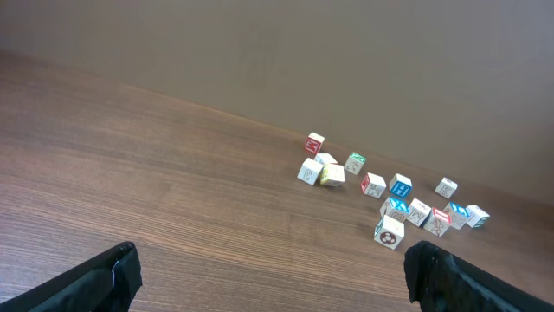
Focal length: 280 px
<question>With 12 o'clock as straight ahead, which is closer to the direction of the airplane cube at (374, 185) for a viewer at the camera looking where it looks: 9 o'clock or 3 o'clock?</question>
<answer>3 o'clock.</answer>
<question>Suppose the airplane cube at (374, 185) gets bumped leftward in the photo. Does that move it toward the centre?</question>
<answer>Yes.</answer>
